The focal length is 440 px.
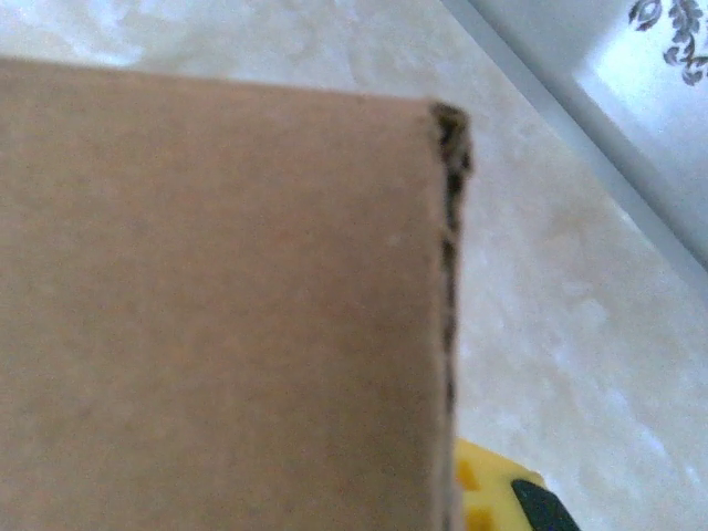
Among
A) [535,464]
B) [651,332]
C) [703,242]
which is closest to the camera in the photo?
[535,464]

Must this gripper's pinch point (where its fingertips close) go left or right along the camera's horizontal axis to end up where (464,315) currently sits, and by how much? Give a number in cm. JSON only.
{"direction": "right", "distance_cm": 4.7}

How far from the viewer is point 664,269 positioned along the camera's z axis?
211 mm

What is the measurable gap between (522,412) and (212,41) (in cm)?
22.3

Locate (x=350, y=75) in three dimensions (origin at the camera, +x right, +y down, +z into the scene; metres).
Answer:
(-0.002, -0.098, 0.218)

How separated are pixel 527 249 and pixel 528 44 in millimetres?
134

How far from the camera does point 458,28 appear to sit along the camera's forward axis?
23.8cm

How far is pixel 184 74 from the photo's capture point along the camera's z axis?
203 mm

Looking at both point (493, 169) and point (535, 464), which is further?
point (493, 169)

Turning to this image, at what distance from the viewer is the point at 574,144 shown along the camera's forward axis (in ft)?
0.750

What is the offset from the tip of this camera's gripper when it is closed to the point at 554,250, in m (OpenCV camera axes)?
(0.094, -0.045, 0.112)

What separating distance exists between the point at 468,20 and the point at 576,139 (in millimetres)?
94

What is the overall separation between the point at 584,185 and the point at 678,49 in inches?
2.77

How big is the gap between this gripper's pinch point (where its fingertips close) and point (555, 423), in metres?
0.124

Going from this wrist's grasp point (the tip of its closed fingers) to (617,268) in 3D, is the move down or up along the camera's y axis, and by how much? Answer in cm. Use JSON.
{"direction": "up", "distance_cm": 3.6}

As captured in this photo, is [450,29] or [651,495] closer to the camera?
[651,495]

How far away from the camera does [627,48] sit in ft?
0.705

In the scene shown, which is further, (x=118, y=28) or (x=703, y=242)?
(x=703, y=242)

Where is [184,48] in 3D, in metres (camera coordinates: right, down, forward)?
(-0.082, -0.107, 0.208)

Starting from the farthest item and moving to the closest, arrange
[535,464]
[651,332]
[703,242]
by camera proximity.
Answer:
[703,242] > [651,332] > [535,464]

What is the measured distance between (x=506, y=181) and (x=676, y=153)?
9.3 cm

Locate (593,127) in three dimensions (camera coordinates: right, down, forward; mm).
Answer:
(134, -80, 242)

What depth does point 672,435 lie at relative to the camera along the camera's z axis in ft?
0.611

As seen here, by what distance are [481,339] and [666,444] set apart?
9.1 cm

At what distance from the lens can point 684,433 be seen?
18.7 cm

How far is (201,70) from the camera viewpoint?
206 millimetres

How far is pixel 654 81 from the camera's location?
213mm
